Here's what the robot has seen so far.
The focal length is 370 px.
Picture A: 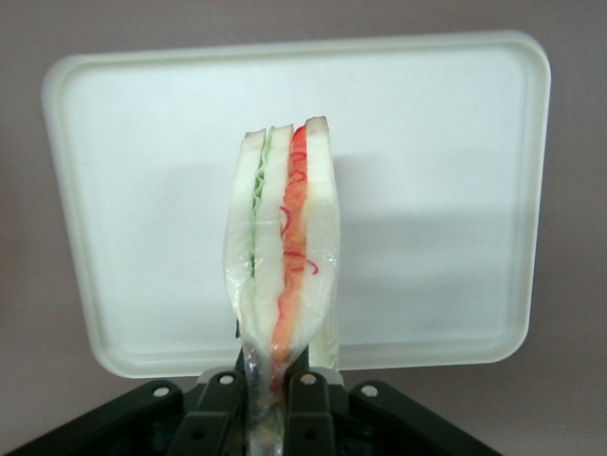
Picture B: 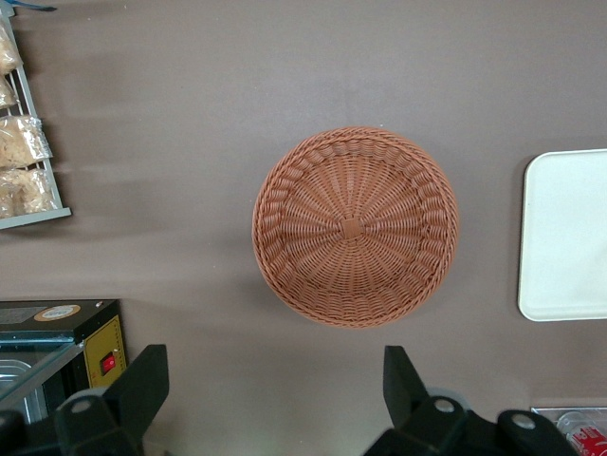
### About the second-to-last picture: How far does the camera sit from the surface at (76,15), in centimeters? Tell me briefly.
Looks like 27.4 cm.

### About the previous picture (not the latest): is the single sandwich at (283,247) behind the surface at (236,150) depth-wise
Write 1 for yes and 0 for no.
0

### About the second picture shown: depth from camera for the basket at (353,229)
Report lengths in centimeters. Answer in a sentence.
It's about 56.6 cm away.

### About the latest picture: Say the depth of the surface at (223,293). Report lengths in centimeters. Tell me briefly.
Estimated at 61.2 cm.

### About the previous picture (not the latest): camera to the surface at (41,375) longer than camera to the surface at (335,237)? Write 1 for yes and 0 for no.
1

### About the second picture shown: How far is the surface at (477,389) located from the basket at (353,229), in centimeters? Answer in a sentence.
The distance is about 35.7 cm.

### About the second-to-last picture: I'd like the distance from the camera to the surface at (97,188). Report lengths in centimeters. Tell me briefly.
30.0 cm, roughly.

